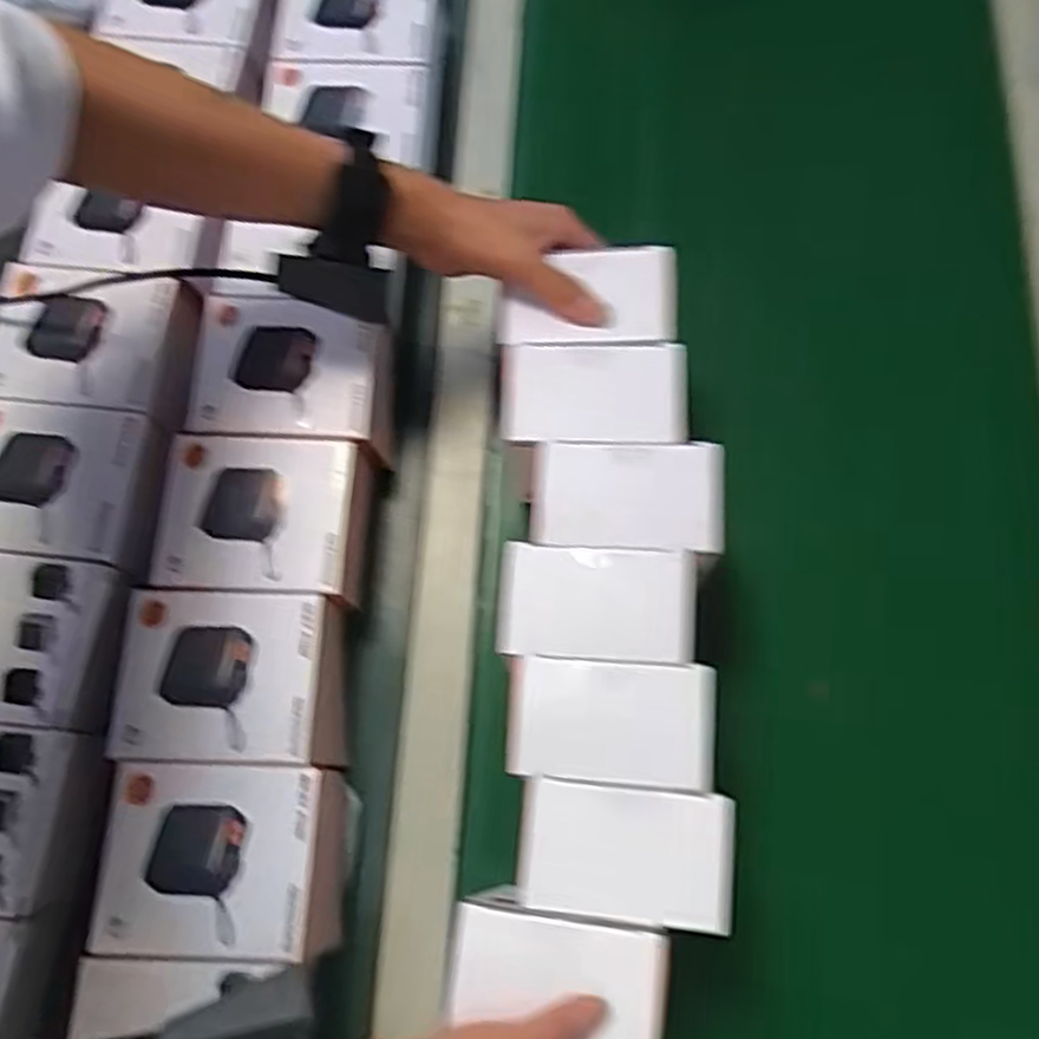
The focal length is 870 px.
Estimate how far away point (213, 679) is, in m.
0.495
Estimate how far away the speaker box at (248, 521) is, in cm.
55.9
